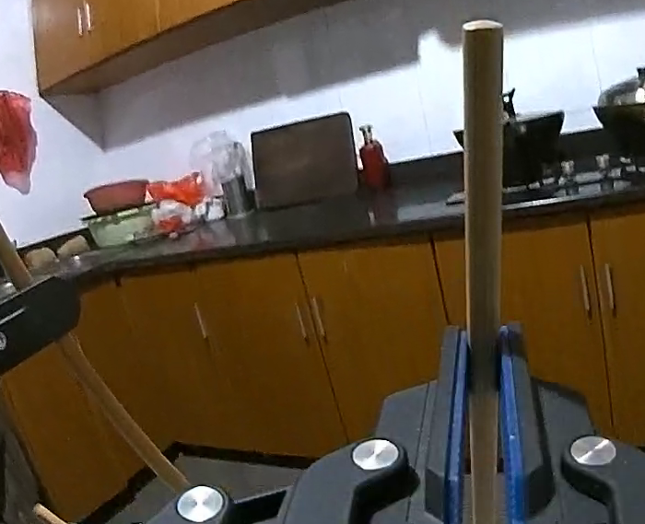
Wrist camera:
How far away does the point at (x=135, y=85) sit from the point where this was shot?
A: 8.0 ft B: 4.5 ft C: 2.5 ft D: 1.4 ft
A

How far away does the point at (x=123, y=54) sit from the point where this was shot?
A: 6.6 ft B: 4.2 ft
A

How far away does the point at (x=432, y=290) sit from the point where this was shot?
A: 4.6 ft B: 2.5 ft C: 1.4 ft
A

How far away does the point at (x=36, y=490) sit from the point where this was shot?
A: 52.3 ft B: 11.0 ft C: 23.9 ft D: 5.0 ft
D

How far away does the point at (x=439, y=158) sit from the point where this was shot?
A: 3.3 ft B: 21.8 ft C: 6.1 ft D: 11.6 ft
C

How far away does the point at (x=230, y=478) sit from the point where this was shot?
A: 2.8 ft B: 6.1 ft C: 9.0 ft D: 4.1 ft
B

What distance is there between the point at (x=439, y=158) and the point at (x=432, y=290)?
A: 3.3 ft B: 2.1 ft
B

